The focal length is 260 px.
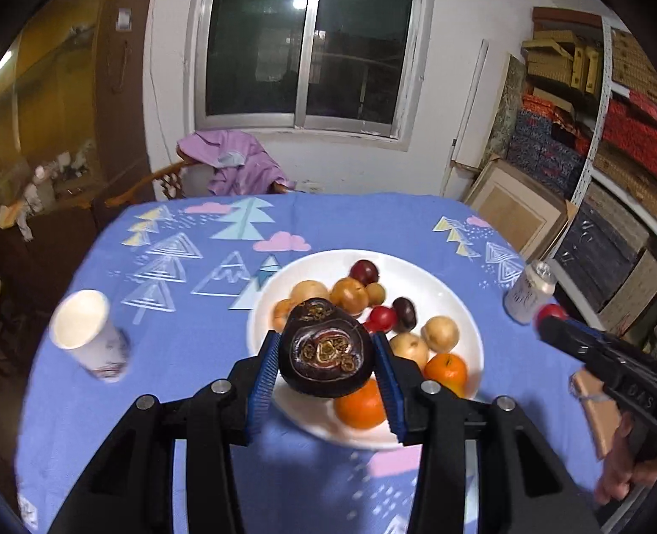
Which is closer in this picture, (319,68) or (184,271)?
(184,271)

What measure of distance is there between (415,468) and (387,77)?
1556mm

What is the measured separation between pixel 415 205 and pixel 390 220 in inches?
4.55

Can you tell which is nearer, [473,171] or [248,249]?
[248,249]

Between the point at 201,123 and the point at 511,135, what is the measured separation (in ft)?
5.947

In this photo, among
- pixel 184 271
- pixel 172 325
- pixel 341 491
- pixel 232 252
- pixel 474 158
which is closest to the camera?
pixel 341 491

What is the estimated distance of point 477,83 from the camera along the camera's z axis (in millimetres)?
985

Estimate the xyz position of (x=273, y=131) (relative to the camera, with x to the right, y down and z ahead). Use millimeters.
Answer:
(-275, -683, 1164)

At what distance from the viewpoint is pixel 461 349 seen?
0.268 m

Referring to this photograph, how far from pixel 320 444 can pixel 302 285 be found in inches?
6.65

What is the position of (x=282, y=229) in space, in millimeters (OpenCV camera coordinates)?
(-77, -64, 431)

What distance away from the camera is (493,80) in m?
0.957

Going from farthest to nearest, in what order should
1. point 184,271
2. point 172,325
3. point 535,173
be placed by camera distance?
point 535,173, point 184,271, point 172,325

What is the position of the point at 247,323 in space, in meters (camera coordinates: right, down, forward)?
(-0.094, 0.065, 0.284)

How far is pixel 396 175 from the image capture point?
137.4cm

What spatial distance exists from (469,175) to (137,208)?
165.1cm

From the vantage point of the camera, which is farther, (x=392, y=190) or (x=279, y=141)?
(x=392, y=190)

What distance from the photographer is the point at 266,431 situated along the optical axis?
195mm

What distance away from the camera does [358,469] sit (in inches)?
6.91

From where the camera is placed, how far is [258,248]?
390 millimetres

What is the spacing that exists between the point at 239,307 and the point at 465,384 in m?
0.268

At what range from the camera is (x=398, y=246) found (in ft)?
1.439

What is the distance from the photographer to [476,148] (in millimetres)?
1260
